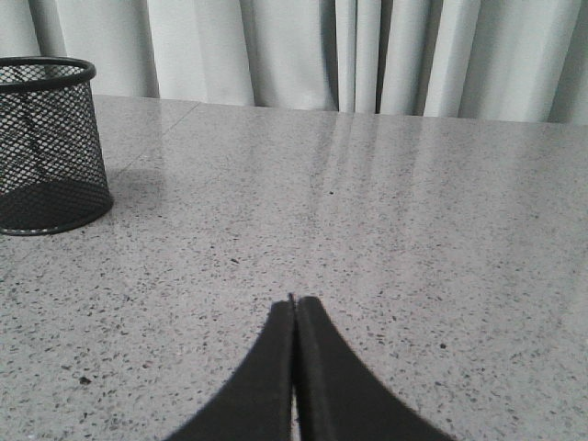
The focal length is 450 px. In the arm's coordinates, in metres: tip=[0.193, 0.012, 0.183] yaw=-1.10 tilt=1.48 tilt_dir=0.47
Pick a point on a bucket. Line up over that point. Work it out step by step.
Bucket: at (47, 146)
Spot straight below the gripper: below the image
Gap right in the image ≈ -0.147 m
Gap up in the image ≈ 0.170 m
Image right, in the arm's axes = (cos(yaw), sin(yaw)) = (cos(-1.10), sin(-1.10)) = (0.454, -0.891)
Image up, in the arm's axes = (-sin(yaw), cos(yaw)) = (0.891, 0.454)
Move = gap right × image right + gap up × image up = -0.147 × (0.454, -0.891) + 0.170 × (0.891, 0.454) = (0.085, 0.208) m
Goal = tip + move = (0.193, 0.012) + (0.085, 0.208) = (0.278, 0.220) m
Length of the move = √(0.085² + 0.208²) = 0.225 m
Lined up before the move (within 0.02 m)? 0.225 ≥ 0.02, so no
